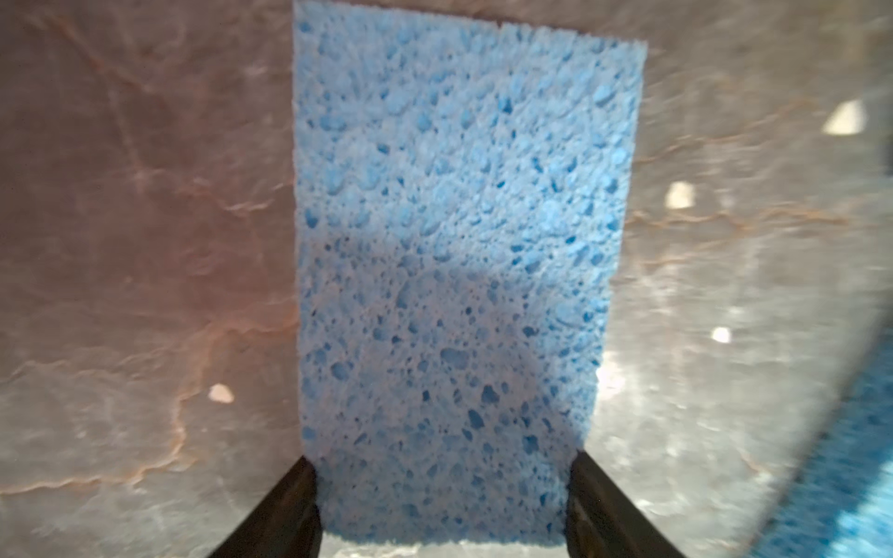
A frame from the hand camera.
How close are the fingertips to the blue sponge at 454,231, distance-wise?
0.064m
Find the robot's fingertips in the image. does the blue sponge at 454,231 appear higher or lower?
higher
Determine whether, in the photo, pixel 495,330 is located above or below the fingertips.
above
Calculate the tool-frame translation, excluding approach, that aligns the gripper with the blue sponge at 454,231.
0.003m to the right, 0.063m up
